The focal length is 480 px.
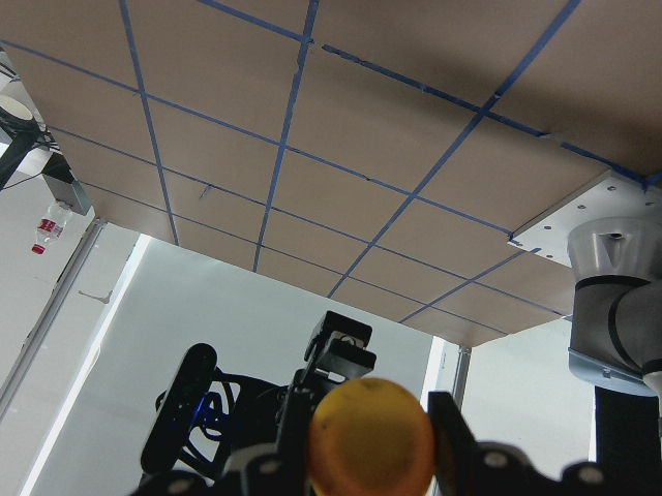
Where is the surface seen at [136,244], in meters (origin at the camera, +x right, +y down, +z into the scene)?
(-1.015, -0.019, 2.479)

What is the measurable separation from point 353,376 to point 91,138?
3.057ft

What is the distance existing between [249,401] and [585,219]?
0.626 m

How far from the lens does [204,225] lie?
1.226 m

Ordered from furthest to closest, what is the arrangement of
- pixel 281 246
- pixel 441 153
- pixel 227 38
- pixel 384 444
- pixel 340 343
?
pixel 281 246 → pixel 441 153 → pixel 227 38 → pixel 340 343 → pixel 384 444

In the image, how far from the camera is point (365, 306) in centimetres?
144.3

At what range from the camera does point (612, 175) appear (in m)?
0.633

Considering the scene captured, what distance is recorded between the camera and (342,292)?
1393mm

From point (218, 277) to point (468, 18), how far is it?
2.150 meters

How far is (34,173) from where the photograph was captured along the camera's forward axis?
49.27 inches

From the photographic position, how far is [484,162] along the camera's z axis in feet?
2.291

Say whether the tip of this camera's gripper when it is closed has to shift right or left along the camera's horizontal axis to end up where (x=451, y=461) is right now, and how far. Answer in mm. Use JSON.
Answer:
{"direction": "right", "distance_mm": 19}

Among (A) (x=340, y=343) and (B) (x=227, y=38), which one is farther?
(B) (x=227, y=38)

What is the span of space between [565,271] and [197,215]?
2.710 ft

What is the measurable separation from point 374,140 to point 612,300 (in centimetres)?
40.4

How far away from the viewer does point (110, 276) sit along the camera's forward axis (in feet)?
7.980

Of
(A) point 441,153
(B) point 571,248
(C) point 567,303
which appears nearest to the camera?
(A) point 441,153

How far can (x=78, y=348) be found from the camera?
92.31 inches

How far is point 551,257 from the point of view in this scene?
86.7 cm

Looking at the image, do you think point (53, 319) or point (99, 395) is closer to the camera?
point (53, 319)

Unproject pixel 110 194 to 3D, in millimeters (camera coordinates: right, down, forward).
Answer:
(-563, -135, 1214)

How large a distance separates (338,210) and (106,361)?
6.181ft

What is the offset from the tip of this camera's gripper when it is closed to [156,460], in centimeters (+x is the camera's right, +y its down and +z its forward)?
(-12.2, 7.6, 14.1)

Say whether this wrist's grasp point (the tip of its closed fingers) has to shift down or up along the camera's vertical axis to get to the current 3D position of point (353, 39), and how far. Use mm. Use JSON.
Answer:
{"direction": "up", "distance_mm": 302}

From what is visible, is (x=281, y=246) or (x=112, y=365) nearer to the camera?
(x=281, y=246)

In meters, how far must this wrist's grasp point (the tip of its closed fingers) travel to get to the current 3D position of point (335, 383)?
0.084

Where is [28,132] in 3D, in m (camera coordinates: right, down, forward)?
(-0.725, -0.275, 1.139)
